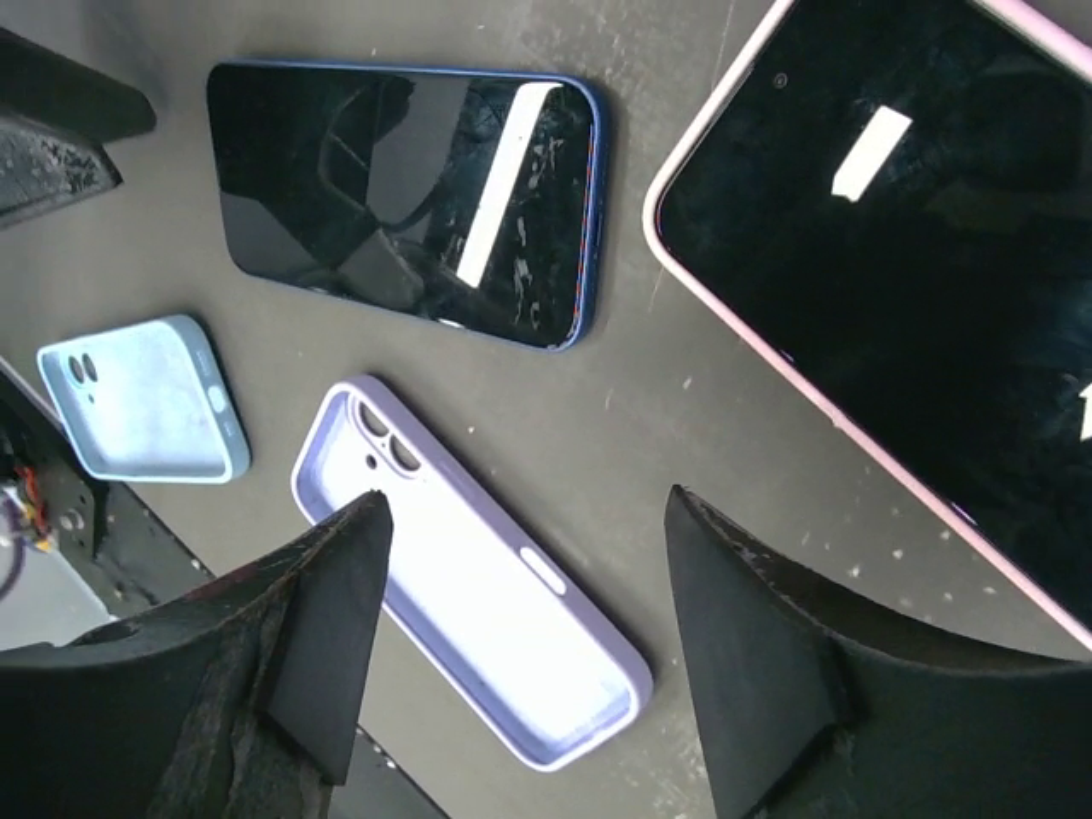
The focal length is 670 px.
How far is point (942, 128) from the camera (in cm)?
12.1
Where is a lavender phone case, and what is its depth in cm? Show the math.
Pixel: (499, 618)
Opposite edges: (317, 418), (607, 738)
Size in the image = √((607 - 317)² + (738 - 418)²) = 432 px
Actual size ≈ 15.2 cm
Depth = focal length · actual size / size in the image = 670 · 15.2 / 432 = 23.6 cm
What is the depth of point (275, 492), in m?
0.297
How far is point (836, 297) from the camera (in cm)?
14.0
